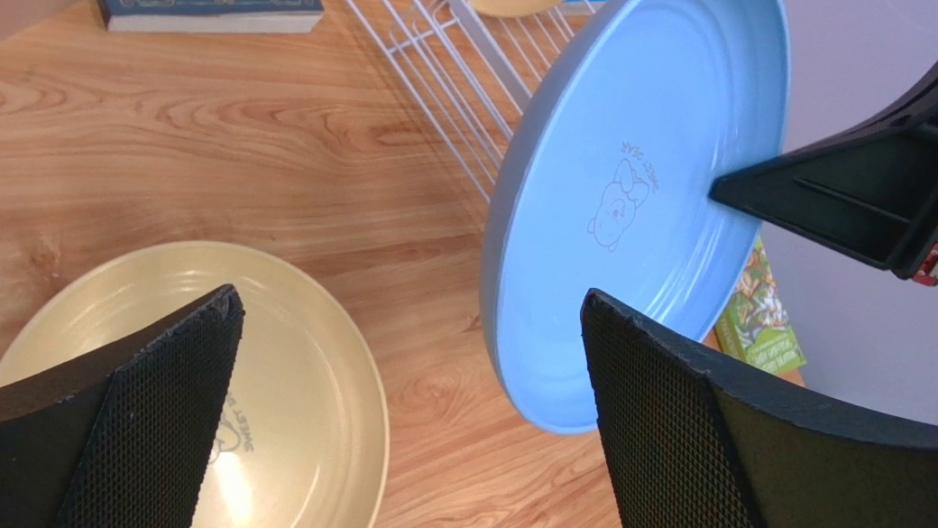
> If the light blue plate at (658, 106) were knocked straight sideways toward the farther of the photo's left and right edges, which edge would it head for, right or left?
left
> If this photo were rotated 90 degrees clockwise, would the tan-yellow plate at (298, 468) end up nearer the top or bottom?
top
